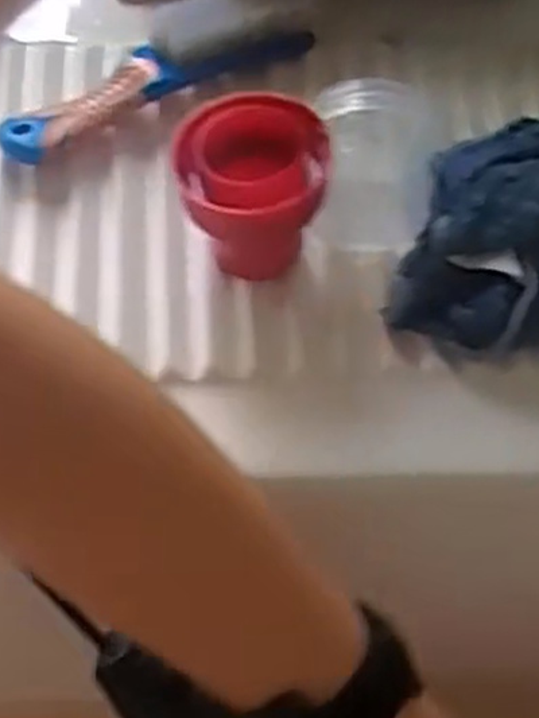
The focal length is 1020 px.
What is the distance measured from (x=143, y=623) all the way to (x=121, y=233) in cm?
21.3

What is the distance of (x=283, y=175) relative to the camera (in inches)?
14.58

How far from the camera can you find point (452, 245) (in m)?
0.408

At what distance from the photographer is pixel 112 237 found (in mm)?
451

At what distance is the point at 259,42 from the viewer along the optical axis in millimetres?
470

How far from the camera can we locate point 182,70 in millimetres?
457

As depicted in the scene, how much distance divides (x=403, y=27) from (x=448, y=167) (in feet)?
0.420

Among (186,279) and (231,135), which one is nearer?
(231,135)

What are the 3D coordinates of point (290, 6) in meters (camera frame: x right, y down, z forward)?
(0.009, -0.163, 0.487)

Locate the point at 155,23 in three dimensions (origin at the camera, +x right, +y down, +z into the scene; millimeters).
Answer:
(-52, -150, 468)

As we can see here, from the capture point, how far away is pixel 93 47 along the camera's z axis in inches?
19.24

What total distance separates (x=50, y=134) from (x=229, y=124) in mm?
94

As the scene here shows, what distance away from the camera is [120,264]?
1.518ft

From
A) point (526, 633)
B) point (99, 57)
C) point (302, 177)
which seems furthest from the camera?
point (99, 57)

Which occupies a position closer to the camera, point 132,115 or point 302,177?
point 302,177

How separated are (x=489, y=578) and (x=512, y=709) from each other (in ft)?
0.244

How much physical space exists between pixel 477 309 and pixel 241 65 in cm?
16.7

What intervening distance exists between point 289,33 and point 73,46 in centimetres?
10.1

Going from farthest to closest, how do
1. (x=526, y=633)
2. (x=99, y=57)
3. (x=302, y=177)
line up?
(x=99, y=57)
(x=526, y=633)
(x=302, y=177)

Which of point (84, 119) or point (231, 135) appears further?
point (84, 119)

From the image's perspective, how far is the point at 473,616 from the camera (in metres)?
0.442

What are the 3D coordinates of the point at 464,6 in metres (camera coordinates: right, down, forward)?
(0.096, -0.174, 0.526)

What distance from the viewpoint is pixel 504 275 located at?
397mm
